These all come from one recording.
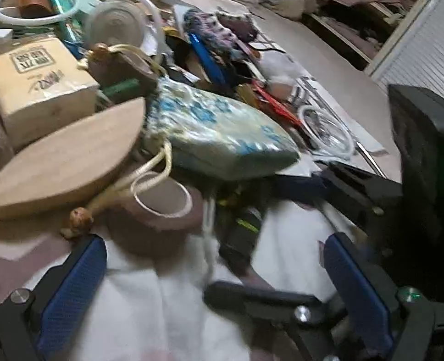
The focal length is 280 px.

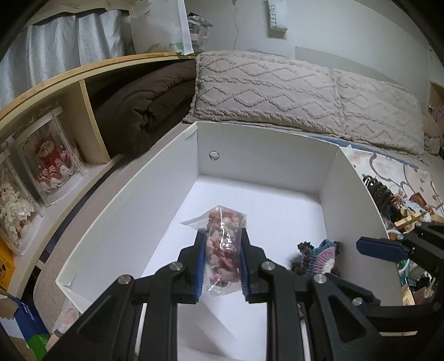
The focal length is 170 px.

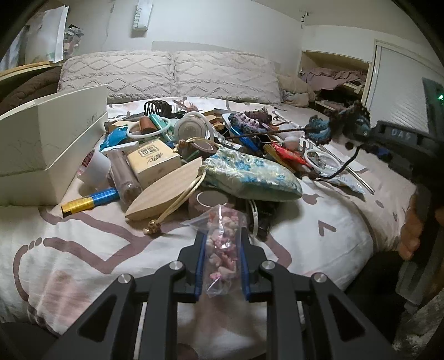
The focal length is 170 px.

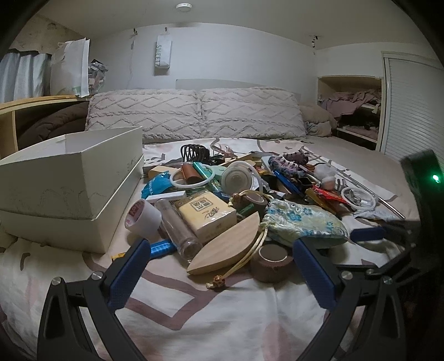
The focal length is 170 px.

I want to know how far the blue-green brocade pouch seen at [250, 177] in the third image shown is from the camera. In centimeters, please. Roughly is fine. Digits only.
15
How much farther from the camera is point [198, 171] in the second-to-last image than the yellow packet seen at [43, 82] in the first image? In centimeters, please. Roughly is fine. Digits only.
5
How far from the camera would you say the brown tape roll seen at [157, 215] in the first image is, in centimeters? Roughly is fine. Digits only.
12
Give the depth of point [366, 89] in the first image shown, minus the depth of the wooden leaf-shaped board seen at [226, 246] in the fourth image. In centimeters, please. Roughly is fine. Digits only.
72
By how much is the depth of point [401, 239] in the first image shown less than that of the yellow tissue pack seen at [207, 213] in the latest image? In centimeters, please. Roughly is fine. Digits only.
6
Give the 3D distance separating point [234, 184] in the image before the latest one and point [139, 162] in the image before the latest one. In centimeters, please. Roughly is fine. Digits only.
11
